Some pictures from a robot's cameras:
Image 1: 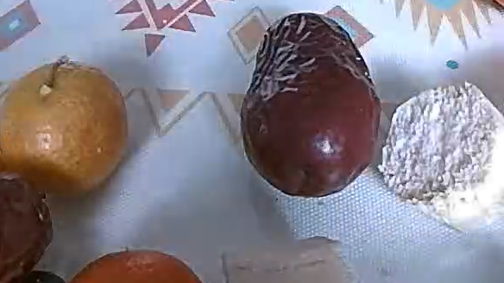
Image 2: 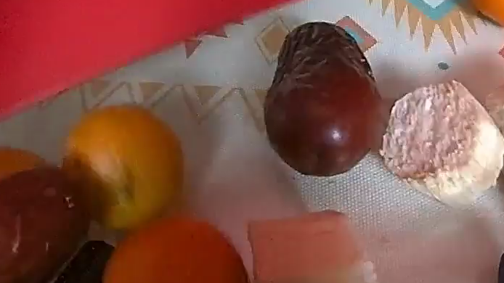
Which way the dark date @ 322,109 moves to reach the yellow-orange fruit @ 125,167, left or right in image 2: left.
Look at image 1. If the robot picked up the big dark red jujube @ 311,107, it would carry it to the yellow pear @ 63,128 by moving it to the left in the frame.
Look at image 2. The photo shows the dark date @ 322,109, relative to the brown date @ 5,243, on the right.
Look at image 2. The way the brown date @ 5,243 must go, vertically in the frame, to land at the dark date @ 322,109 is up.
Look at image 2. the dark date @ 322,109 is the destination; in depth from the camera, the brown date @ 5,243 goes farther
